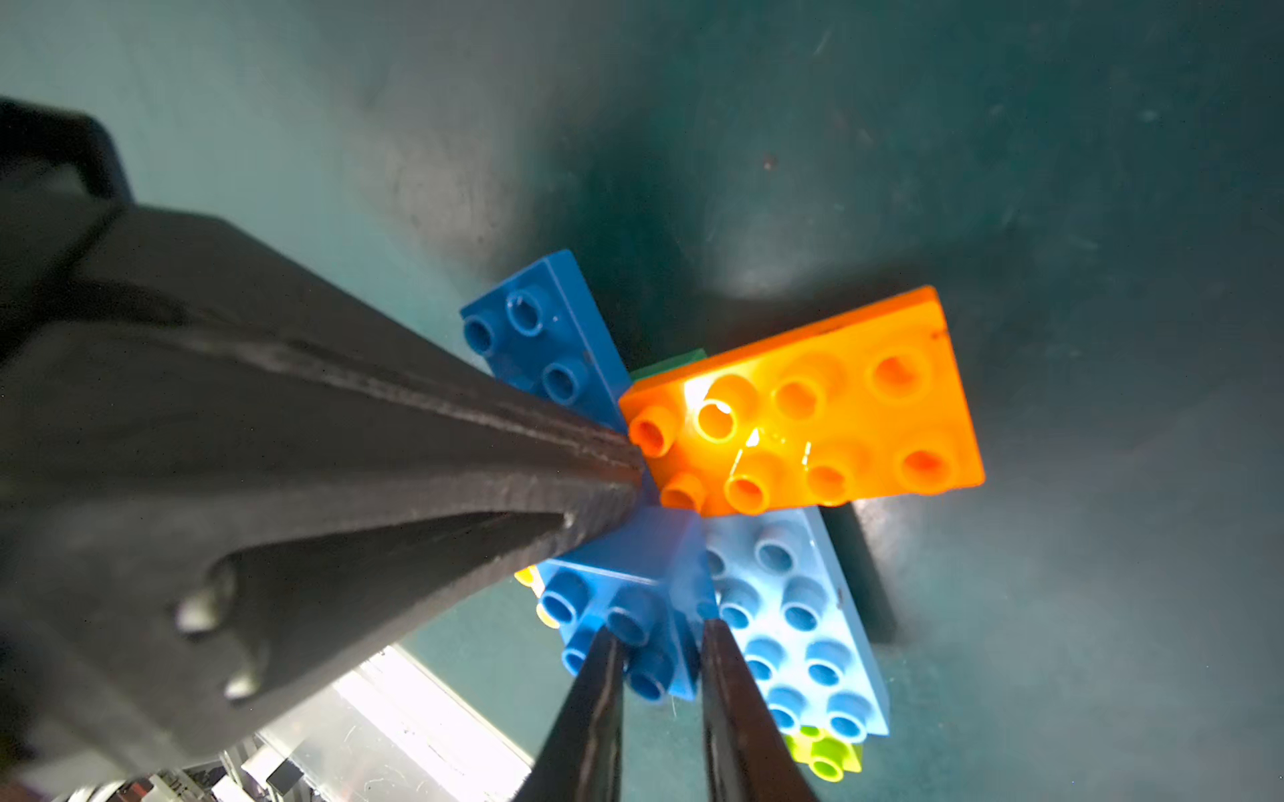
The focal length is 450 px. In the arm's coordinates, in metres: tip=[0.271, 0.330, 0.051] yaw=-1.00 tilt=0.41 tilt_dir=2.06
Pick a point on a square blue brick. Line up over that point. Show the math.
Square blue brick: pixel (786, 608)
Going straight down, the gripper lands at: (646, 653)
Offset right in the picture ≈ 0.026 m
Offset up in the picture ≈ 0.000 m
Picture right, in the arm's axes = (cos(yaw), sin(yaw)) = (cos(-1.00), sin(-1.00)) = (0.540, -0.841)
Picture up, in the arm's axes = (-sin(yaw), cos(yaw)) = (0.841, 0.540)
Move = offset right × picture right + offset up × picture up = 0.026 × (0.540, -0.841) + 0.000 × (0.841, 0.540) = (0.014, -0.022) m
Target = tip + move = (0.271, 0.330) + (0.014, -0.022) = (0.285, 0.308) m
Distance to move = √(0.014² + (-0.022)²) = 0.026 m
Lined up before moving (within 0.02 m)? 0.026 ≥ 0.02, so no
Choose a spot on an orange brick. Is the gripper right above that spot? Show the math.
Orange brick: pixel (826, 413)
Going straight down, the gripper lands at: (646, 653)
Offset right in the picture ≈ 0.027 m
Offset up in the picture ≈ 0.047 m
Picture right, in the arm's axes = (cos(yaw), sin(yaw)) = (cos(-1.00), sin(-1.00)) = (0.540, -0.841)
Picture up, in the arm's axes = (-sin(yaw), cos(yaw)) = (0.841, 0.540)
Move = offset right × picture right + offset up × picture up = 0.027 × (0.540, -0.841) + 0.047 × (0.841, 0.540) = (0.054, 0.003) m
Target = tip + move = (0.271, 0.330) + (0.054, 0.003) = (0.325, 0.333) m
Distance to move = √(0.054² + 0.003²) = 0.054 m
Lined up (within 0.02 m)? 0.054 ≥ 0.02, so no
